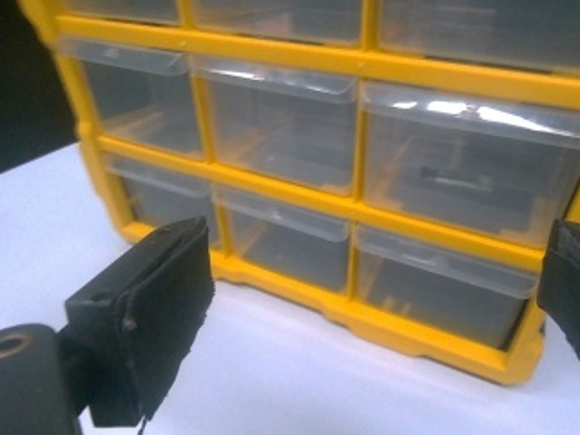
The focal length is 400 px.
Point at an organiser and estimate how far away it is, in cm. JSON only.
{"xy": [477, 160], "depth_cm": 21.1}
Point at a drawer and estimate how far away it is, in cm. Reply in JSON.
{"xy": [136, 77], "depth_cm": 29.1}
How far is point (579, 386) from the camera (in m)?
0.285
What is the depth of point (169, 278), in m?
0.074
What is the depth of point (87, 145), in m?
0.343
